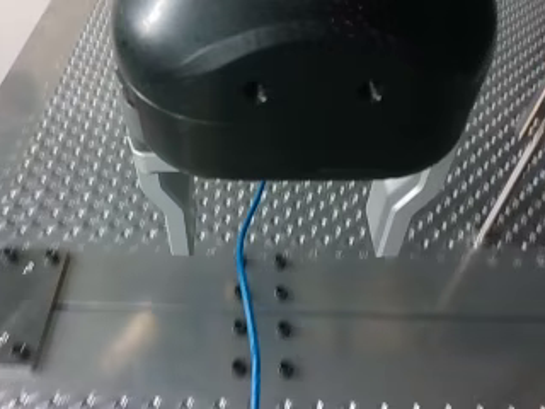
distance from the spot at <322, 346> to the spot at <487, 234>?
(A) 12 cm
(B) 18 cm
Answer:
B
Could you estimate how far the spot at <111, 350> is from the camera?
(A) 33 cm
(B) 69 cm
Answer:
A
If I'm looking through this camera, how far away is the spot at <62, 343>?
(A) 180 cm
(B) 103 cm
(C) 58 cm
(D) 33 cm
Answer:
D
